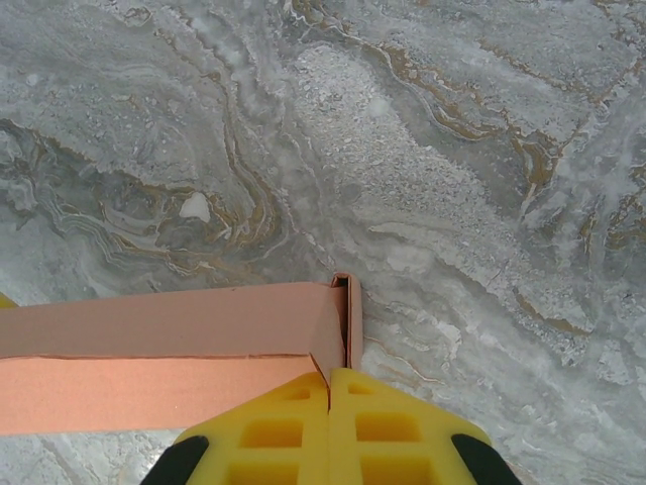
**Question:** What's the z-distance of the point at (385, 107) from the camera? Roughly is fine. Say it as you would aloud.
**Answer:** Twenty-three centimetres

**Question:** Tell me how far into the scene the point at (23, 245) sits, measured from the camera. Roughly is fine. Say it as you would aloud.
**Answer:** Twenty-seven centimetres

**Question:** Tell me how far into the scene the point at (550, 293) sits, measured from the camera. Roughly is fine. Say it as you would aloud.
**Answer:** Twenty centimetres

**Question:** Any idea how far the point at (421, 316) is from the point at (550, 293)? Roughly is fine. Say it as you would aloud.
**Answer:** Seven centimetres

